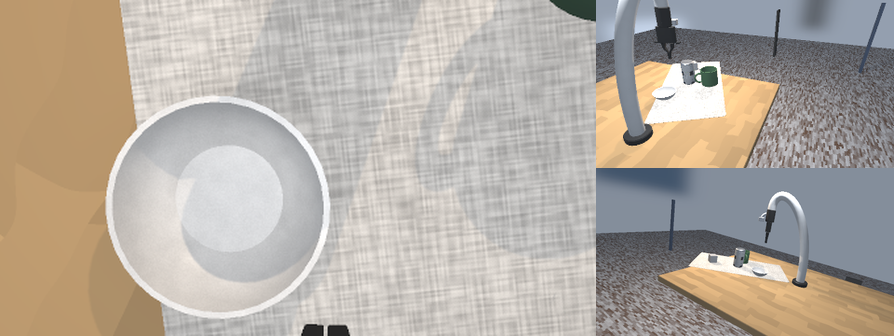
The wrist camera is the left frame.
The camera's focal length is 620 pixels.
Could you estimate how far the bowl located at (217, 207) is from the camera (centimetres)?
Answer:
About 32.5 centimetres
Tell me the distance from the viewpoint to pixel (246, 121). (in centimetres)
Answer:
About 30.6 centimetres
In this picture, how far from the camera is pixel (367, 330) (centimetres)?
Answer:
About 33.0 centimetres
